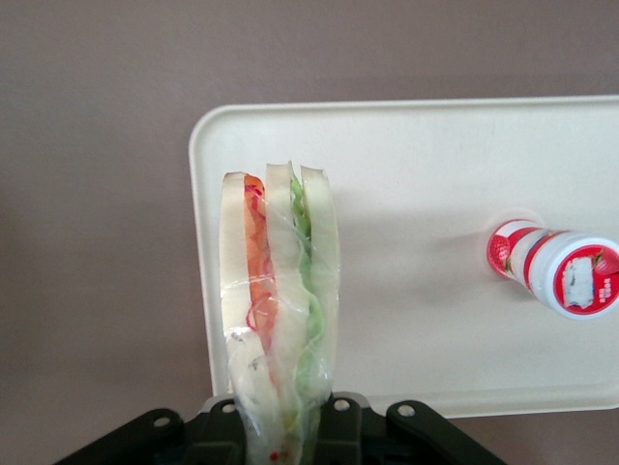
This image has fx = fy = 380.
The estimated depth of the sandwich at (279, 301) from the camera is eleven centimetres.
From where the picture was taken, the cream tray at (417, 146) is about twenty-nine centimetres away.
Along the camera's viewing axis, the small red-and-white cup at (557, 271) is twenty-three centimetres out.
The distance from the camera to pixel (226, 217) is twelve centimetres.
The depth of pixel (448, 142) is twenty-nine centimetres.
